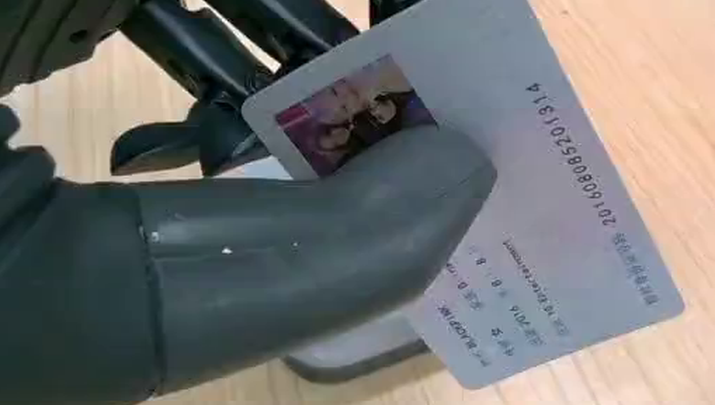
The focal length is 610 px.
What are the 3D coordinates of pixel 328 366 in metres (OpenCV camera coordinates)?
(-0.008, 0.048, 0.186)

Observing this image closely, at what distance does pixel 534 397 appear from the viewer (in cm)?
18.4

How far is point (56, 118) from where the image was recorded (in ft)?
0.844

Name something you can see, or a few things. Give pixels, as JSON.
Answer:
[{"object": "pale grey ID card", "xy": [542, 194]}]

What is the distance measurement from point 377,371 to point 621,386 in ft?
0.255

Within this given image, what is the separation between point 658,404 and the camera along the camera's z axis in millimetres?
182

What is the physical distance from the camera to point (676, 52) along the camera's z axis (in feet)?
0.952

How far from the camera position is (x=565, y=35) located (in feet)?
0.969

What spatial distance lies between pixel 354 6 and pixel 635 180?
16.1 cm

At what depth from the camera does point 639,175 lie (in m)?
0.236

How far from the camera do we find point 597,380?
0.614ft

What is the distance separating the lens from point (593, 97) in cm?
26.6

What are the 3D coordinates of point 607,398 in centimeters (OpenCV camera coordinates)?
(7.8, 6.2, 18.3)
